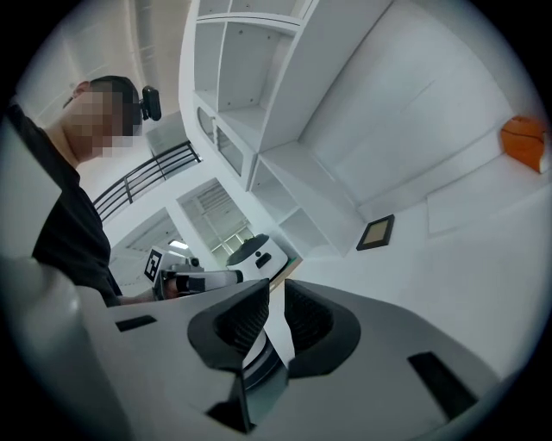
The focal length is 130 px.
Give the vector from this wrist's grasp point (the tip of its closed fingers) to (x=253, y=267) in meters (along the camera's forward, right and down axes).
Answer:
(1.020, -0.206, 0.396)

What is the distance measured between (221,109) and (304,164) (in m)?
0.465

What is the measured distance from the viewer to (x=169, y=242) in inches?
106.53

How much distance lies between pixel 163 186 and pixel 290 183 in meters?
2.367

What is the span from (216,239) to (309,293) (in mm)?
4903

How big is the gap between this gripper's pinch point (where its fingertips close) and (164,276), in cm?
19.7

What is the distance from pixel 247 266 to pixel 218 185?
193.9 cm

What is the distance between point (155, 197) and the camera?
5.446 feet

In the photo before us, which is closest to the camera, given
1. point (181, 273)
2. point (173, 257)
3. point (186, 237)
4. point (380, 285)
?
point (181, 273)

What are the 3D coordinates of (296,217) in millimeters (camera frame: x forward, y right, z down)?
(739, 112, -2)

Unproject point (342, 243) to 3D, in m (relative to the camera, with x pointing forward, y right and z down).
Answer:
(0.455, 0.248, 0.096)

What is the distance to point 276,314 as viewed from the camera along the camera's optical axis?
1.387 ft

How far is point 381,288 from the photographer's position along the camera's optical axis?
0.717 feet

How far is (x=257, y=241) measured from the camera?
1256 mm

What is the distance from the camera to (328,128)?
1.444ft

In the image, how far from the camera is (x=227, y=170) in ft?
4.892

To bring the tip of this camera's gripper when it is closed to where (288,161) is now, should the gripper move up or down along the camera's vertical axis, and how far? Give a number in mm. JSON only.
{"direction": "up", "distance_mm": 279}

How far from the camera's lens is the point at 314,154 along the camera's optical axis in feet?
1.836

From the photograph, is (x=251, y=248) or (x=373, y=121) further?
(x=251, y=248)

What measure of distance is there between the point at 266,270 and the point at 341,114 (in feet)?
3.973

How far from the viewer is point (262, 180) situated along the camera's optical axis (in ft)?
2.240

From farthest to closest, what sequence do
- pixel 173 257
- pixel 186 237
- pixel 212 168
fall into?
pixel 212 168 → pixel 186 237 → pixel 173 257

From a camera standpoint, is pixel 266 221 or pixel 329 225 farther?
pixel 266 221

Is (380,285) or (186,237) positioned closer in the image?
(380,285)

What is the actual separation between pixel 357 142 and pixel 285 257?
3.734 feet

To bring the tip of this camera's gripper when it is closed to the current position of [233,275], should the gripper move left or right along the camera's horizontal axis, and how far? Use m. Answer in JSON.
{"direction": "left", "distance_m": 0.056}

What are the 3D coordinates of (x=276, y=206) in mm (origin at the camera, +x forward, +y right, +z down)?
(722, -2, -64)
